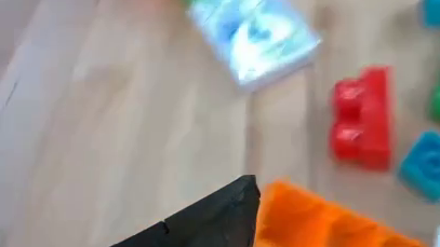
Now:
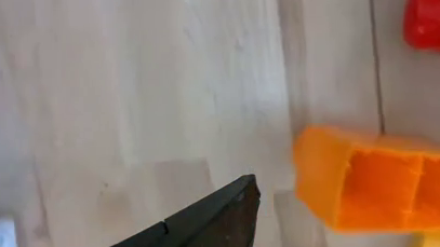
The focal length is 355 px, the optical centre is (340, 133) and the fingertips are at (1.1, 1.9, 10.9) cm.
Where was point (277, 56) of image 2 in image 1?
[239, 168]
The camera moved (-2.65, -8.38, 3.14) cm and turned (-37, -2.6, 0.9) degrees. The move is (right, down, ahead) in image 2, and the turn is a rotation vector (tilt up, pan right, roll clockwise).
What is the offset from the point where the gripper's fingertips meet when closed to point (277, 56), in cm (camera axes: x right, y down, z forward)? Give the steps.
In image 1: (239, 168)
Lens distortion: small
Without the rotation = (239, 168) rotated by (37, 2.6, -0.9) degrees = (240, -80)
Disparity in y = -80 - 56 = -136 px
Pixels from centre = -80 - 133 = -213 px
Depth = (focal length * move down - pixels from centre * move ahead) / disparity = (355 * (-8.38) - (-213) * 3.14) / (-136) = (-2974.9 - (-668.82)) / (-136) = -2306.08 / (-136) = 17.0 cm
Right of the camera = (x - centre x) * depth / focal length = (277 - 340) * 17.0 / 355 = -3.0 cm
Down from the camera = (y - centre y) * depth / focal length = (56 - 133) * 17.0 / 355 = -3.7 cm
From the fingertips = (right, down, depth) - fingertips = (-3.0, -3.7, 17.0) - (1.1, 1.9, 10.9) = (-4.1, -5.6, 6.1) cm
Between the fingers? no
